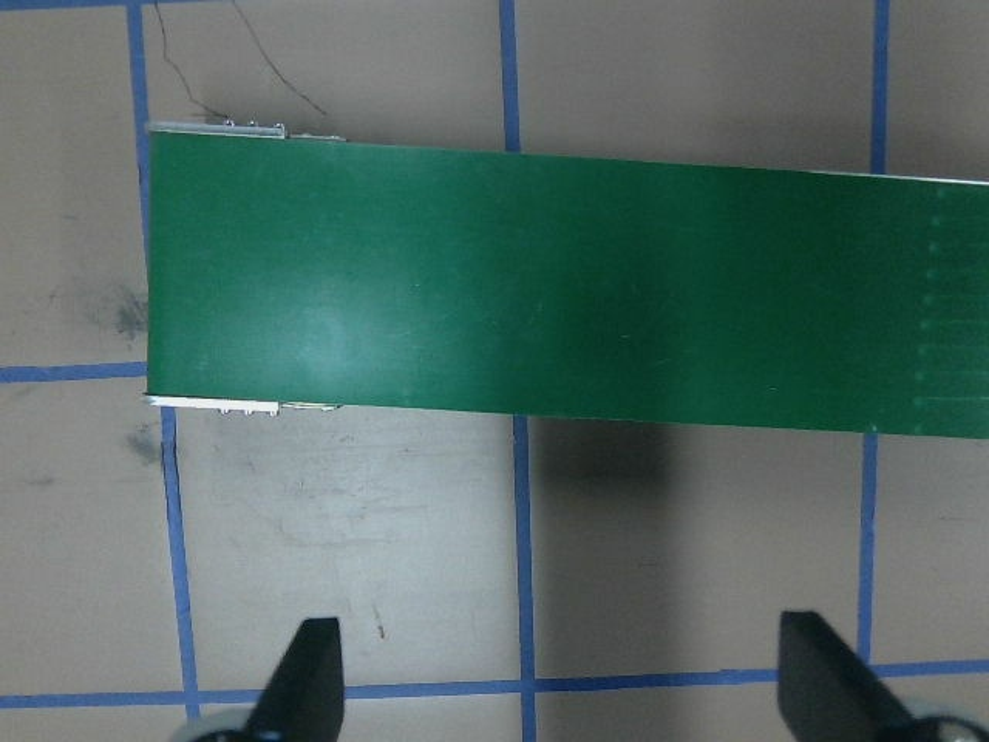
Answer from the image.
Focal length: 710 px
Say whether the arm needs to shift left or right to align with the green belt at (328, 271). left
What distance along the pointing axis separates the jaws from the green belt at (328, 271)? ~26.3 centimetres
